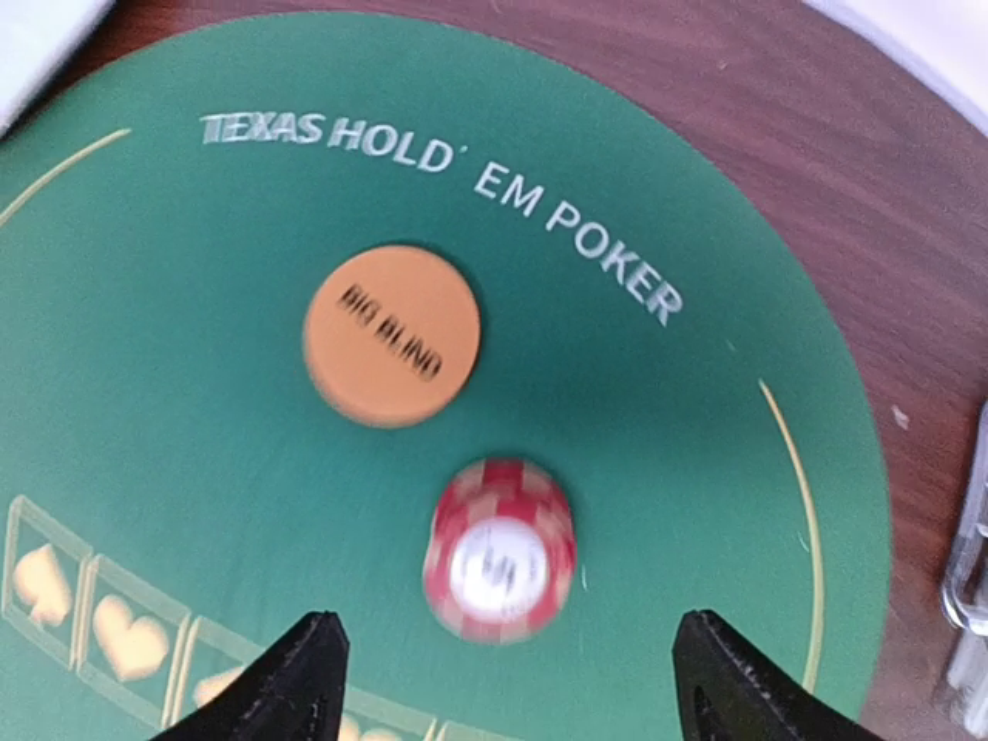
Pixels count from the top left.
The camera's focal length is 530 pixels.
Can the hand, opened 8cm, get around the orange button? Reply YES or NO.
YES

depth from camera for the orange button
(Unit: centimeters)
14.5cm.

